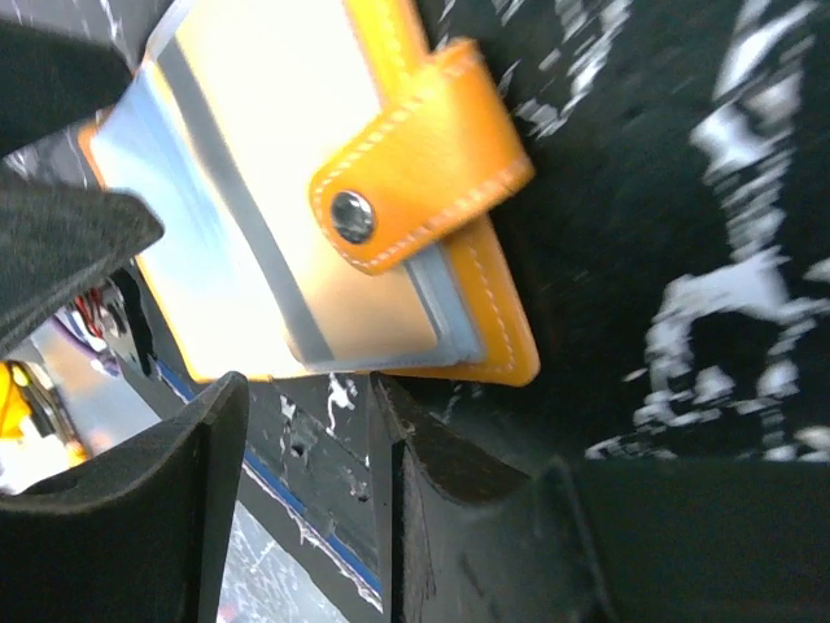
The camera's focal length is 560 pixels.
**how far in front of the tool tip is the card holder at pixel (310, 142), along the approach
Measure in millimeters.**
16 millimeters

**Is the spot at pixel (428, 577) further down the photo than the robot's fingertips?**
yep

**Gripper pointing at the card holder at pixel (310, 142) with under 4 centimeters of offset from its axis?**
nope

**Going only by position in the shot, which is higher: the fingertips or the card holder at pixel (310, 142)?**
the card holder at pixel (310, 142)

